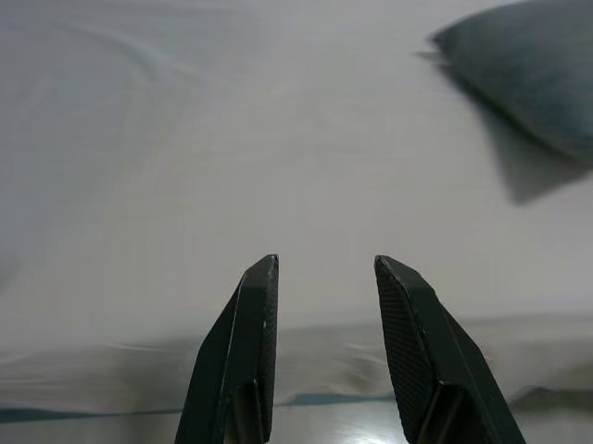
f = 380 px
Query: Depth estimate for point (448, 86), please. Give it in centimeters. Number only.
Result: 50.6
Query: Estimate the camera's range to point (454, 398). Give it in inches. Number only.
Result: 2.7
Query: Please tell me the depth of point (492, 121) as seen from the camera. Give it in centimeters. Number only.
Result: 46.7
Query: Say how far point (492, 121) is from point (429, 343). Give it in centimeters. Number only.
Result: 47.1
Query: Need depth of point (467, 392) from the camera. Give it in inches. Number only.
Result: 2.6
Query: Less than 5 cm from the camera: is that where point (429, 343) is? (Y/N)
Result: N
